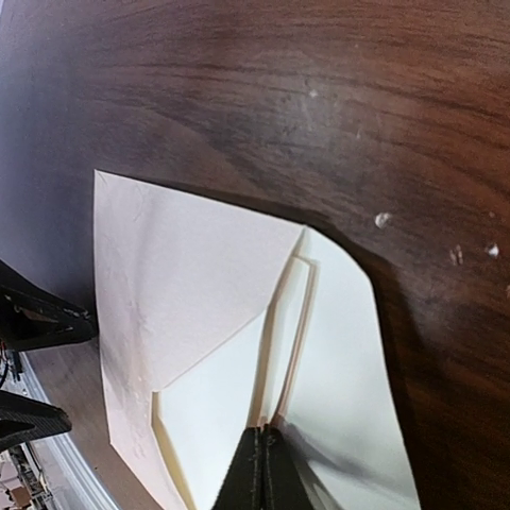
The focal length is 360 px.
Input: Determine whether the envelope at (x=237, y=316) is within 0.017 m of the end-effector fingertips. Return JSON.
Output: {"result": false}
